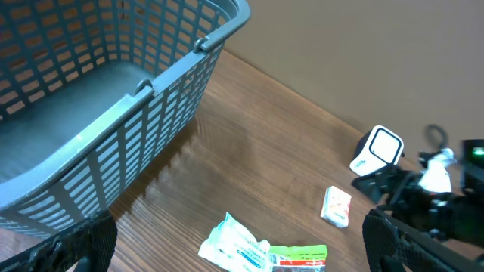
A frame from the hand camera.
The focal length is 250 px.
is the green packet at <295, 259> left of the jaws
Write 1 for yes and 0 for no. 0
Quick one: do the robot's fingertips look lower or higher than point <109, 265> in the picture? higher
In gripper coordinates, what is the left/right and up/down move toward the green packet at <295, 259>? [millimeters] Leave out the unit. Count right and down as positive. 93, 307
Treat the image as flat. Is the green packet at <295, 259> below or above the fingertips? below
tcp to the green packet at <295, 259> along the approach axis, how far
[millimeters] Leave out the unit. 217
